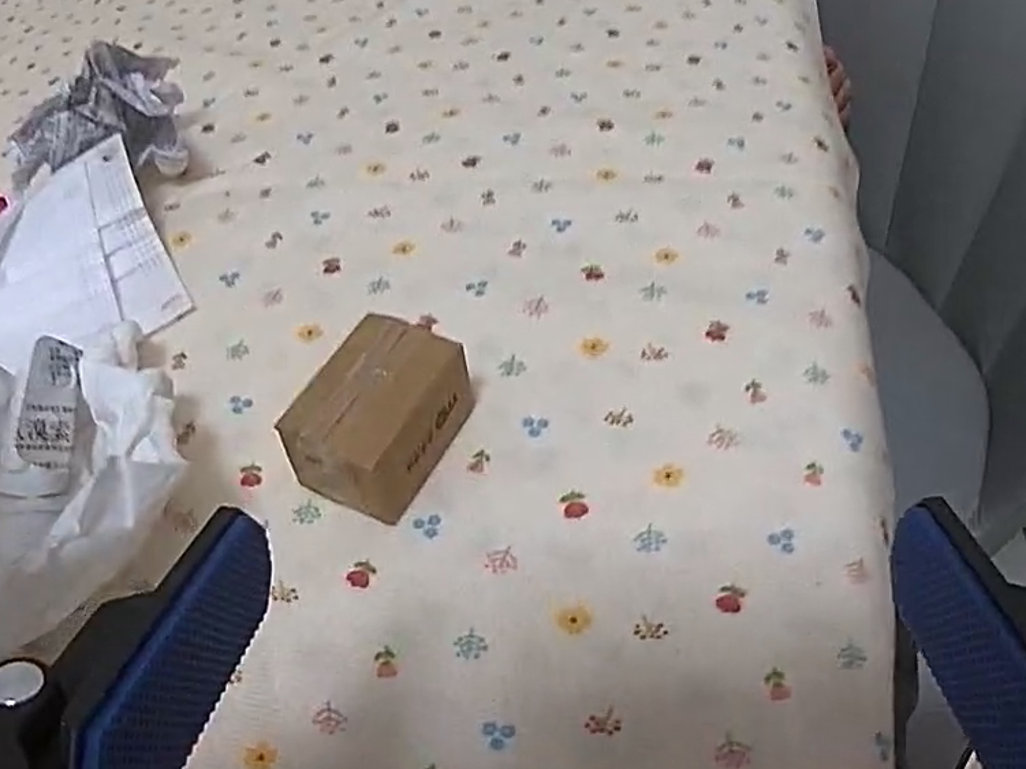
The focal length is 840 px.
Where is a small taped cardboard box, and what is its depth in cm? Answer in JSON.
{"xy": [376, 420], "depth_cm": 20.0}
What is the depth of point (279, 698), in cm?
16.9
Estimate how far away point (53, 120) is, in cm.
27.8
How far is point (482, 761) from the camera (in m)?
0.160
